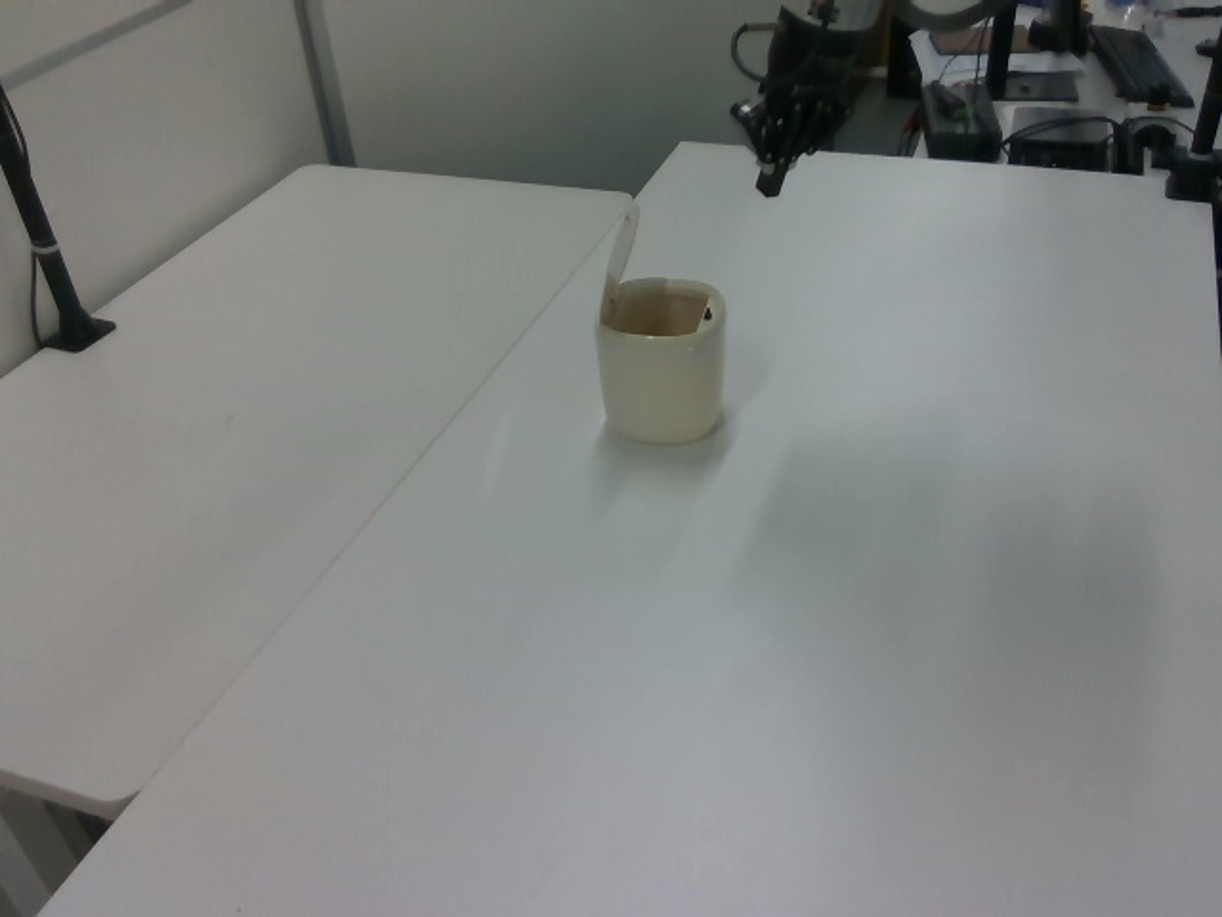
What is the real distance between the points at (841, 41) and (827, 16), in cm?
3.2
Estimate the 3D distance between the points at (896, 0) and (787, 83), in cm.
16.9
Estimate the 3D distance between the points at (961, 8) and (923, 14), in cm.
2.7
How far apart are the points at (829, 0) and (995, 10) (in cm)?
15.4
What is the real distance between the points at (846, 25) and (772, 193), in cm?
18.7
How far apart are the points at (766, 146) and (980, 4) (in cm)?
26.1
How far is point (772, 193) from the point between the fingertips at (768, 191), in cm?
1.2
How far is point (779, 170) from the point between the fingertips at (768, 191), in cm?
3.2
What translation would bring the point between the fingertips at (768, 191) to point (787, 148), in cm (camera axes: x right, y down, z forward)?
1.1, -3.0, -4.7
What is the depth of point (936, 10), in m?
0.840
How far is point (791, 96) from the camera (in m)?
1.031
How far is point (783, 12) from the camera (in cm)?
99.9
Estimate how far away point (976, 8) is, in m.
0.835
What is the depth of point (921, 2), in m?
0.839
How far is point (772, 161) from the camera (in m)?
1.084
